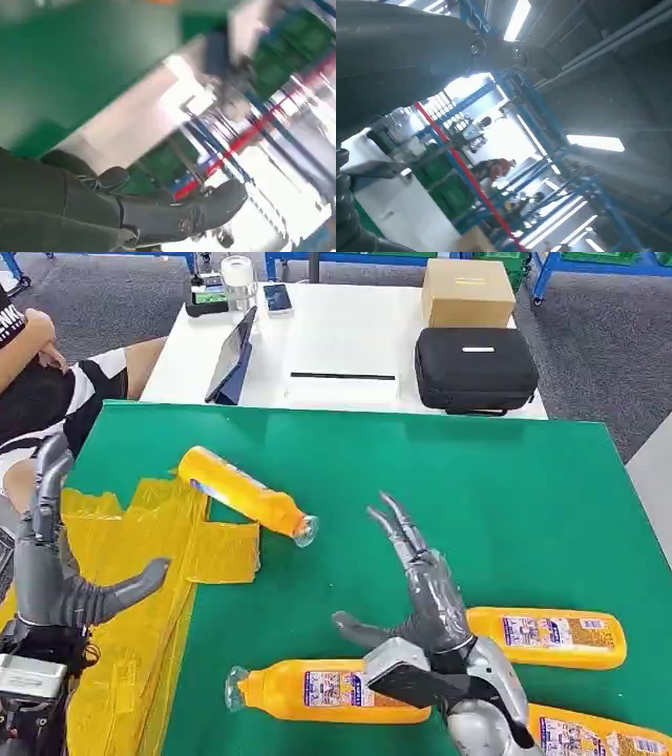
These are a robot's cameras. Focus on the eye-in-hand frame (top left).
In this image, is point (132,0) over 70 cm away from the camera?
No.
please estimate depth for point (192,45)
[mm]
834 mm.
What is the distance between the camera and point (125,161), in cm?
121.4 cm.
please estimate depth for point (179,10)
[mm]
629 mm.
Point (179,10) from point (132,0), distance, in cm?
14.3 cm.
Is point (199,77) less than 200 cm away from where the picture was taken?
Yes.
